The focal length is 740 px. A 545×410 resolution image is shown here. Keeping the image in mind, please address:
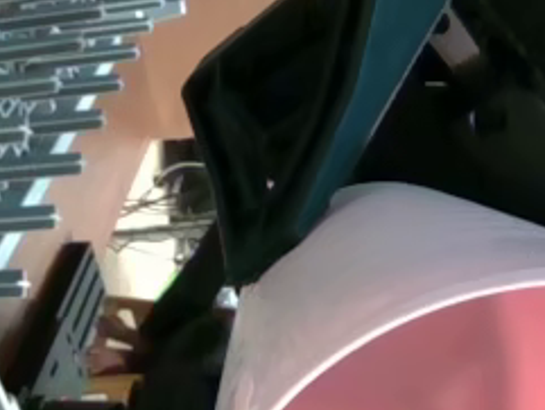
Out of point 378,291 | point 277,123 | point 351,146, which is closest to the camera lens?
point 378,291

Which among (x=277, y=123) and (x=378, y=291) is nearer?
(x=378, y=291)

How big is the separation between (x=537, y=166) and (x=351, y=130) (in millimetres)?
66

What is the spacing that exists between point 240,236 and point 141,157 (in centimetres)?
76.5

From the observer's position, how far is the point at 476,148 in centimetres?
18.2

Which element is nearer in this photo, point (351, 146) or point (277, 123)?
point (351, 146)

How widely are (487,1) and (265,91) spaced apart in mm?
58

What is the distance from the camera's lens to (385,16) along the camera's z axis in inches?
5.65

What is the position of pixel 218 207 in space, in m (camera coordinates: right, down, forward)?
(-0.011, 0.000, 0.144)

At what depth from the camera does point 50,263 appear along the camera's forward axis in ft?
1.915

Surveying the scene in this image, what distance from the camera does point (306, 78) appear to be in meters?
0.162

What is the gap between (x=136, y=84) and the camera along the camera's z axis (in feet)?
2.869

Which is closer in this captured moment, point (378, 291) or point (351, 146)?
point (378, 291)

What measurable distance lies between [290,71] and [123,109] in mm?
677

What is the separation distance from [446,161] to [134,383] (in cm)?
33.5

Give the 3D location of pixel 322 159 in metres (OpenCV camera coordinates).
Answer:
(0.008, -0.008, 0.128)

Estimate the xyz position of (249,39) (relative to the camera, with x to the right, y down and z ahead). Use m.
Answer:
(-0.006, -0.038, 0.171)

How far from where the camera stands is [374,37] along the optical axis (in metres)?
0.140

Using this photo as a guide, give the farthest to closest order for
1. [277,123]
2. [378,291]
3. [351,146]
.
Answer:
[277,123]
[351,146]
[378,291]

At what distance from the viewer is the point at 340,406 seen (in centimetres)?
13.8

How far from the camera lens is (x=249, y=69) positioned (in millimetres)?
169

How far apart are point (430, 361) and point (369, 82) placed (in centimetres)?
5.3

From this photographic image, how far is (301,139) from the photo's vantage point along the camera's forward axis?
13.5cm
